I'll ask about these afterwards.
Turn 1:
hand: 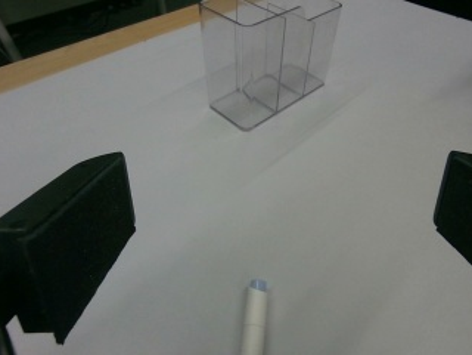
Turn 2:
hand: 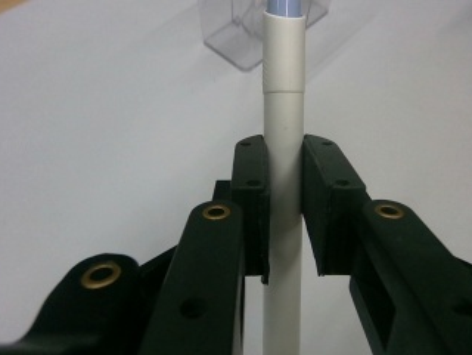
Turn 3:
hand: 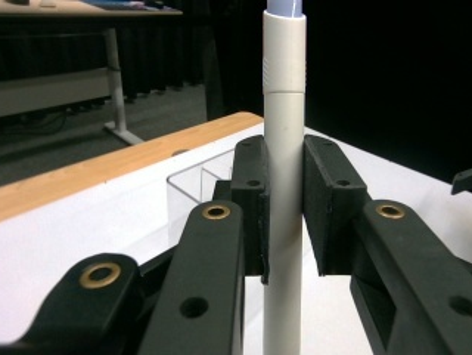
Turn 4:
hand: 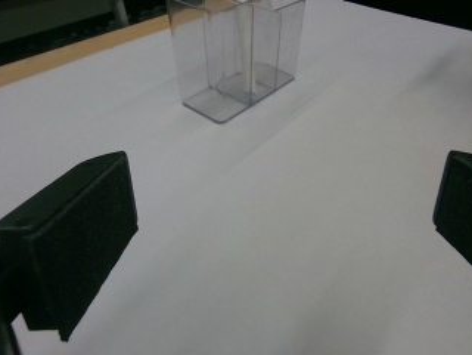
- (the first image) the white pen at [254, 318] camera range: 7.5 inches
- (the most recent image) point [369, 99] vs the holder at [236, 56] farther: point [369, 99]
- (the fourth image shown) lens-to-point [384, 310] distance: 7.0 inches
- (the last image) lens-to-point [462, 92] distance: 13.5 inches
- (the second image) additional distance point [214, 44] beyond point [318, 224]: 8.2 inches
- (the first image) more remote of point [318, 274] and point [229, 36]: point [229, 36]
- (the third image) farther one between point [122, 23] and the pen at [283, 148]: point [122, 23]
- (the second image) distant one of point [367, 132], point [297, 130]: point [367, 132]
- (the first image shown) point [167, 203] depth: 10.3 inches
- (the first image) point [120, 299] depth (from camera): 8.3 inches
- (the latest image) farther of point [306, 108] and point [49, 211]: point [306, 108]
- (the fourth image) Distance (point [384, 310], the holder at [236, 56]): 8.8 inches
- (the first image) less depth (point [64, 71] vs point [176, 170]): point [176, 170]
